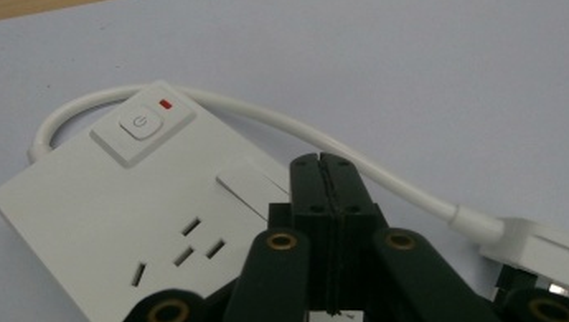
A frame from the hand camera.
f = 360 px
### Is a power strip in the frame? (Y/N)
Y

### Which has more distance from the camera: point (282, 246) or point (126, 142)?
point (126, 142)

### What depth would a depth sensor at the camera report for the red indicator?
159 millimetres

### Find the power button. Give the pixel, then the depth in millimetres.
(137, 123), 152 millimetres

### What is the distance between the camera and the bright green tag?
no bright green tag in view

